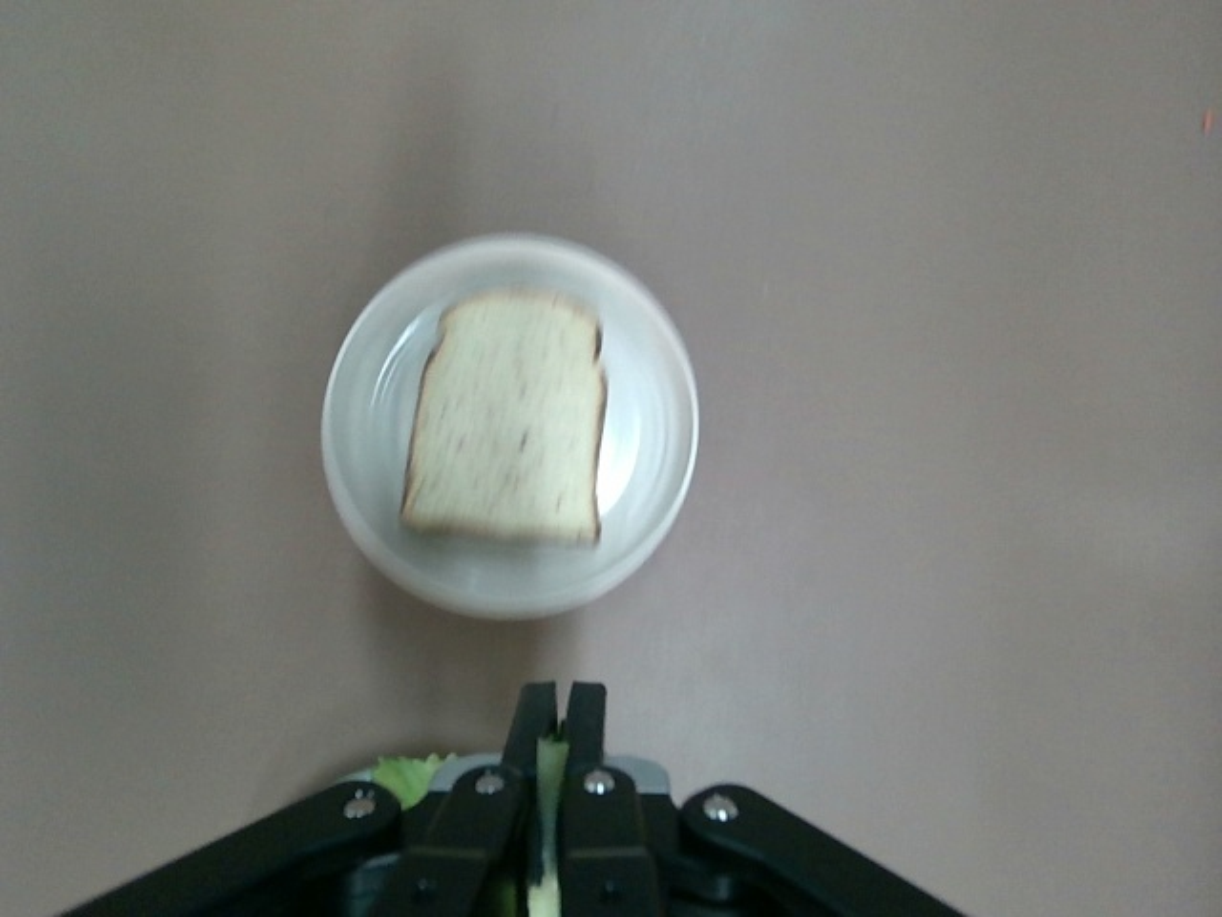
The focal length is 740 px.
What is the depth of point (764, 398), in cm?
42.9
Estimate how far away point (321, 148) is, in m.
0.428
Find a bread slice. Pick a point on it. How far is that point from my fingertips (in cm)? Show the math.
Where the fingertips would meet: at (567, 730), depth ≈ 16.4 cm
Bread slice: at (506, 430), depth ≈ 40.6 cm
Ahead = object depth - fingertip depth = 40.6 - 16.4 = 24.2 cm
Right of the fingertips ≈ -4.9 cm
Down from the fingertips ≈ -7.7 cm
Total distance = √(ahead² + right² + down²) = √(24.2² + (-4.9)² + (-7.7)²) = 25.9 cm
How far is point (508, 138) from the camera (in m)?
0.434
